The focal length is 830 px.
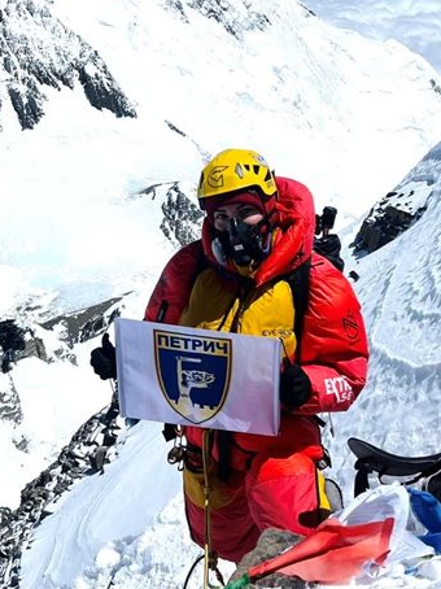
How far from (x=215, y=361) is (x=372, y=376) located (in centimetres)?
516

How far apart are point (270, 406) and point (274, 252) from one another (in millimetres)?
1058

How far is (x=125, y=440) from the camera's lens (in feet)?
57.6

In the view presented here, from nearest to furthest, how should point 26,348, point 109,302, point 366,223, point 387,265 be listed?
point 387,265 → point 366,223 → point 26,348 → point 109,302

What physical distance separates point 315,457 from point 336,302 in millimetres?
1197

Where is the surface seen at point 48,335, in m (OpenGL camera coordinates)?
(-8.50, -2.01, -40.71)

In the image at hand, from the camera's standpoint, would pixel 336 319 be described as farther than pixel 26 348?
No

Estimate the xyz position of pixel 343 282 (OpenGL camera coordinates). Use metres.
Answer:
(0.89, 0.10, -6.16)

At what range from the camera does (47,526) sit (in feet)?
50.7

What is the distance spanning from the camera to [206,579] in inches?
229

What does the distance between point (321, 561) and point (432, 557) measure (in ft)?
2.09

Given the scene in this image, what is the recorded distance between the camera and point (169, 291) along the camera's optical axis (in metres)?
6.46

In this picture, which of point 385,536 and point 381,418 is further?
point 381,418

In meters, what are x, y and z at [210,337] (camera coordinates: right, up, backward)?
(-0.07, -0.30, -5.81)

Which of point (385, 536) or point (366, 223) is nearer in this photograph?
point (385, 536)

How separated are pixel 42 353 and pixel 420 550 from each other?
3519 centimetres

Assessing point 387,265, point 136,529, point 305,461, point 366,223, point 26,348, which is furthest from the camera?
point 26,348

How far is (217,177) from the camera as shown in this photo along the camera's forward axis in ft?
18.9

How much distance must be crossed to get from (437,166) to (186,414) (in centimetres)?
1440

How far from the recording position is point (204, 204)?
5.94 metres

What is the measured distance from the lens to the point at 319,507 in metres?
6.12

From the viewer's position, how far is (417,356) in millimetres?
10143

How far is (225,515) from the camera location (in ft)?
22.1
